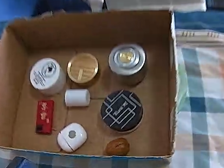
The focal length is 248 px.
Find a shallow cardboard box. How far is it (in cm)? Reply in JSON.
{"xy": [4, 56], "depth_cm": 45.5}
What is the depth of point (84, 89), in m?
0.50
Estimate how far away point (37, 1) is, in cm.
93.4
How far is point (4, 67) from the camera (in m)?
0.46
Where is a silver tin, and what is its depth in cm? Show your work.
Position in the image: (127, 58)
Edges: (127, 44), (127, 85)
Size in the image = 85 - 44 = 41 px
Actual size ≈ 7.8 cm
Depth = focal length · actual size / size in the image = 248 · 7.8 / 41 = 47.2 cm
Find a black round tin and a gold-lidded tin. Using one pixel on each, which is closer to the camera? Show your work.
Black round tin: pixel (121, 114), depth ≈ 43.6 cm
Gold-lidded tin: pixel (83, 68), depth ≈ 48.7 cm
Comparison: 43.6 < 48.7
Closer to the camera: black round tin
